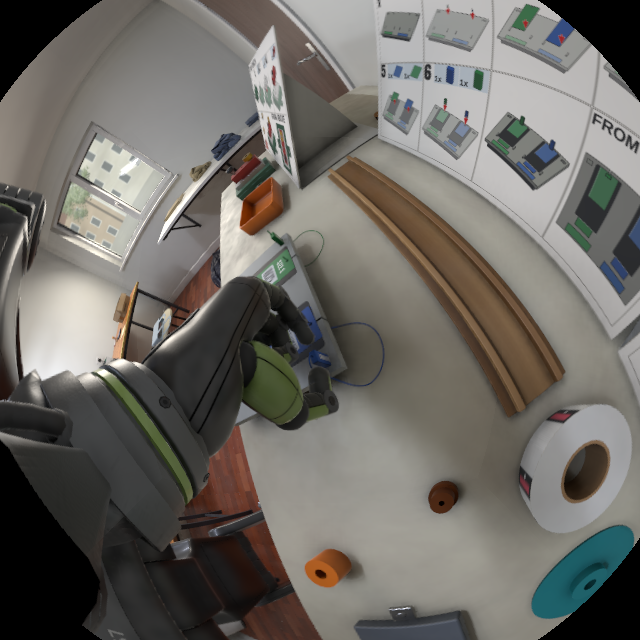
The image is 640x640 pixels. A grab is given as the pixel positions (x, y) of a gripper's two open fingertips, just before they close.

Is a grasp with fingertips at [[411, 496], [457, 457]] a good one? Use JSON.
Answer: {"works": false, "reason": "slips"}

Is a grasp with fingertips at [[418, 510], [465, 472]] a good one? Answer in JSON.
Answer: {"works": true}

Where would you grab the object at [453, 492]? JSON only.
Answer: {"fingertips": [[416, 490], [471, 496]]}

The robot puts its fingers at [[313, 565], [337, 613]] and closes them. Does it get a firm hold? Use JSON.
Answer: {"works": false, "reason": "finger_hits_object"}

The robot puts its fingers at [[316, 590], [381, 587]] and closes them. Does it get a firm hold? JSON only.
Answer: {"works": false, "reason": "misses"}

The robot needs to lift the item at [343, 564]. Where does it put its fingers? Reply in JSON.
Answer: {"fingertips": [[311, 546], [354, 580]]}

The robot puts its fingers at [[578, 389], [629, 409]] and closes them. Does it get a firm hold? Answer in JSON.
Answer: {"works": false, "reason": "slips"}

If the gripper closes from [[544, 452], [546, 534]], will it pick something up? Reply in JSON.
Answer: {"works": false, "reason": "finger_hits_object"}

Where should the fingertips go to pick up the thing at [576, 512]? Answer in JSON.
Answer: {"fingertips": [[514, 505], [570, 394]]}

